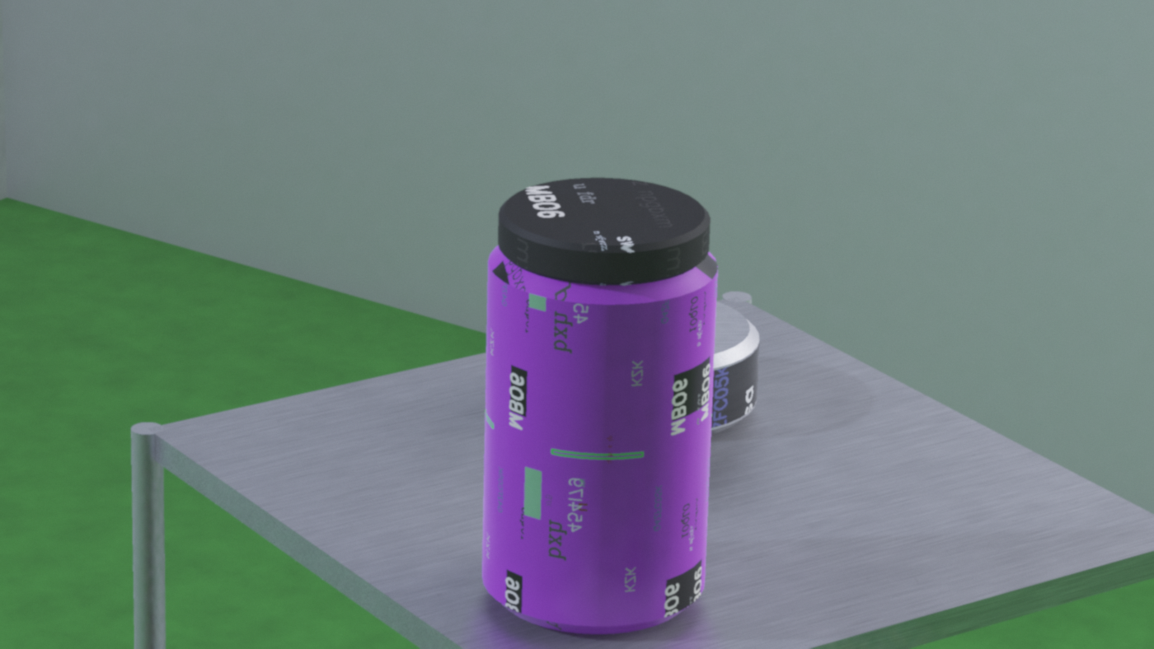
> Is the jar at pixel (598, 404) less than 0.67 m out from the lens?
nope
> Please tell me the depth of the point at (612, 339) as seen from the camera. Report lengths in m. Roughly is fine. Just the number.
1.4
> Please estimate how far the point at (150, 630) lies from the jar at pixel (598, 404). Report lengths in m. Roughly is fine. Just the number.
0.3
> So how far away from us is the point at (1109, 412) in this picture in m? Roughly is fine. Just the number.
4.5
